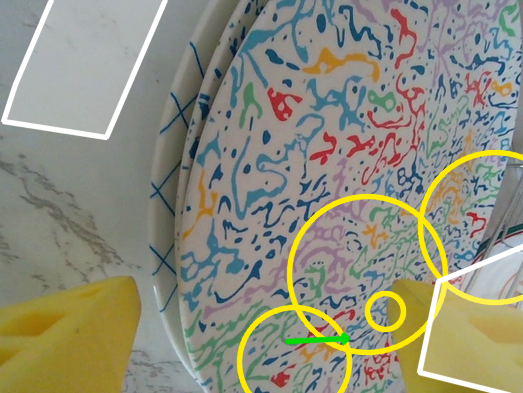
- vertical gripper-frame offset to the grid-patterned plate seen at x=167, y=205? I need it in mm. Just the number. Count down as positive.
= -25
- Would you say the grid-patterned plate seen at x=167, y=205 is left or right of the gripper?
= left
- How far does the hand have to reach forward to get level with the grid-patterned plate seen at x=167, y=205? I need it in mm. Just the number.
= 10
